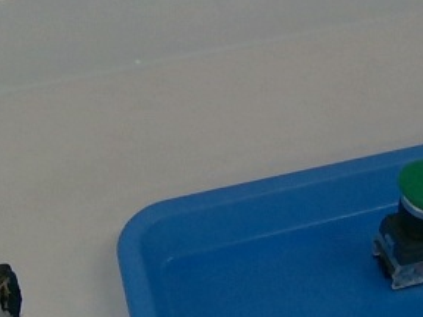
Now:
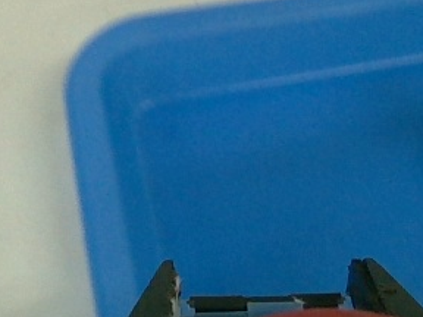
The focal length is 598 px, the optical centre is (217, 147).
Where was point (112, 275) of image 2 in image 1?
out of view
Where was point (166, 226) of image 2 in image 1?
out of view
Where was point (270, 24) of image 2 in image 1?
[246, 199]
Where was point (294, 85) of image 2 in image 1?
[268, 239]
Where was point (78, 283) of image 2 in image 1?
out of view
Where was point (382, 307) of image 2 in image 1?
on the gripper
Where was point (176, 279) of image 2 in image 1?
on the gripper
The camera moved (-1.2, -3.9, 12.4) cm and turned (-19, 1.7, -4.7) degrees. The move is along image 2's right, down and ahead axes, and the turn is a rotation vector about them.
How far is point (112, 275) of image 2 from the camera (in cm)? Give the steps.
Match in image 1: out of view, so can't triangulate
Depth ≈ 18.1 cm
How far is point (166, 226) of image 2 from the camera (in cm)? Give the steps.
Match in image 1: out of view, so can't triangulate
Depth ≈ 22.1 cm
